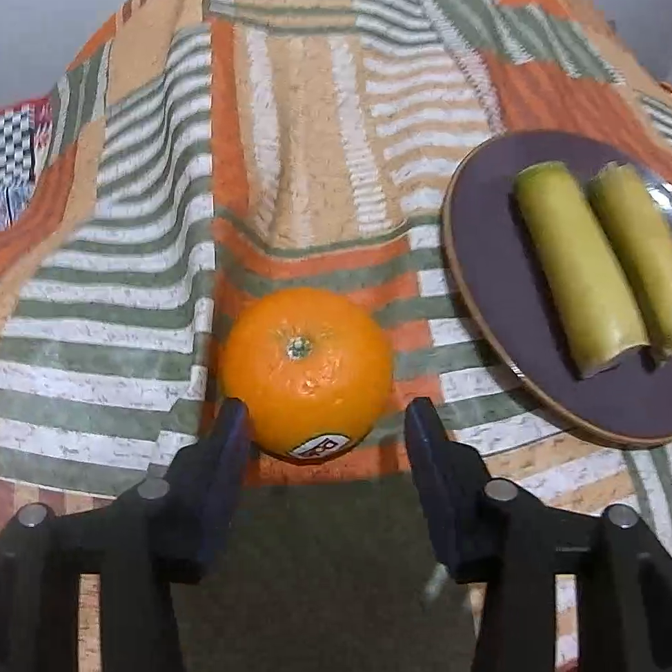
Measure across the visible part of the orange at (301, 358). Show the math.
Physical size ≈ 5.9 cm
Edge pixels: (263, 298), (355, 443)
Size in pixels = √((355 - 263)² + (443 - 298)²) = 172 px
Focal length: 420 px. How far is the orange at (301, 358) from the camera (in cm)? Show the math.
Distance from the camera = focal length × physical size / size in pixels = 420 × 5.9 / 172 = 14.4 cm
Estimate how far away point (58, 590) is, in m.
0.050
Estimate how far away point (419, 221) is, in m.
0.205
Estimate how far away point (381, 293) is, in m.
0.193
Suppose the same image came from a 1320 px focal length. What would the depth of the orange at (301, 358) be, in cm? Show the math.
Distance from the camera = focal length × physical size / size in pixels = 1320 × 5.9 / 172 = 45.3 cm
